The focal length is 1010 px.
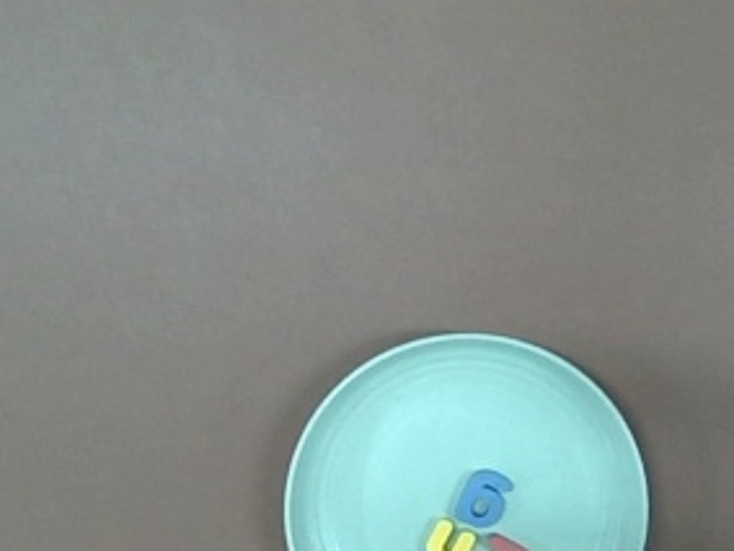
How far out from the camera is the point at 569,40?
1.816 feet

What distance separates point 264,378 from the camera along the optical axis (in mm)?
569

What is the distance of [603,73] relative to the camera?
552 millimetres

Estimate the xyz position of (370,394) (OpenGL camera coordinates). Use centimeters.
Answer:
(0.3, -6.6, -55.5)

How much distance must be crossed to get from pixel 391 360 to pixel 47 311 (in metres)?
0.195

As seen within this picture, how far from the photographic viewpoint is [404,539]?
560 millimetres

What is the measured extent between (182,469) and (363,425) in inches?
4.23

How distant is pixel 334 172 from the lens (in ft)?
1.850

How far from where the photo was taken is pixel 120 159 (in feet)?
1.880

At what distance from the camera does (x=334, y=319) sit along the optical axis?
0.565 meters

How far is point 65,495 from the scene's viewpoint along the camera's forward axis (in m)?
0.578

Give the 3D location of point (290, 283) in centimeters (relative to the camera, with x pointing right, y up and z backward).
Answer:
(-4.1, -0.6, -56.7)

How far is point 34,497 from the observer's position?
580mm

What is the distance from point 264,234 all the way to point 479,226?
11.8 cm

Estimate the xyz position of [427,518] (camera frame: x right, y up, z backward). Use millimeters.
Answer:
(35, -139, -559)

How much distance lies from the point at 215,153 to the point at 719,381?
0.307 m

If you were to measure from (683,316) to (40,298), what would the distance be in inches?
14.13

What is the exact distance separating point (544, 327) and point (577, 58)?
5.74 inches
